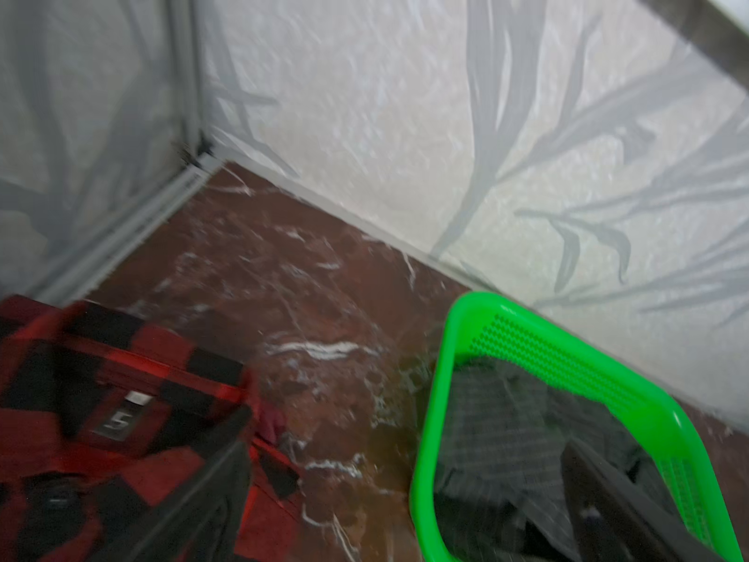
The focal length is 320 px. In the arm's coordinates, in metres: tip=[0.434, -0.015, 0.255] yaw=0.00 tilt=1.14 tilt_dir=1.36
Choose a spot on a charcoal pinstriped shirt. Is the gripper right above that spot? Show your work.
Charcoal pinstriped shirt: pixel (492, 428)
Where the gripper would land: (295, 501)
Error right in the picture ≈ 0.196 m
Error up in the picture ≈ 0.064 m
Picture right, in the arm's axes = (cos(yaw), sin(yaw)) = (cos(0.00), sin(0.00)) = (1.000, 0.000)
Picture up, in the arm's axes = (-sin(yaw), cos(yaw)) = (0.000, 1.000)
Move = error right × picture right + error up × picture up = 0.196 × (1.000, 0.000) + 0.064 × (0.000, 1.000) = (0.196, 0.064) m
Goal = tip + move = (0.434, -0.015) + (0.196, 0.064) = (0.630, 0.049) m
Distance to move = √(0.196² + 0.064²) = 0.206 m
Lined up (within 0.02 m)? 0.206 ≥ 0.02, so no
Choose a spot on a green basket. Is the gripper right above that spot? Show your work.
Green basket: pixel (436, 389)
Where the gripper would land: (295, 501)
Error right in the picture ≈ 0.104 m
Error up in the picture ≈ 0.079 m
Picture right, in the arm's axes = (cos(yaw), sin(yaw)) = (cos(0.00), sin(0.00)) = (1.000, 0.000)
Picture up, in the arm's axes = (-sin(yaw), cos(yaw)) = (0.000, 1.000)
Move = error right × picture right + error up × picture up = 0.104 × (1.000, 0.000) + 0.079 × (0.000, 1.000) = (0.104, 0.079) m
Goal = tip + move = (0.434, -0.015) + (0.104, 0.079) = (0.538, 0.064) m
Distance to move = √(0.104² + 0.079²) = 0.131 m
Lined up (within 0.02 m)? 0.131 ≥ 0.02, so no
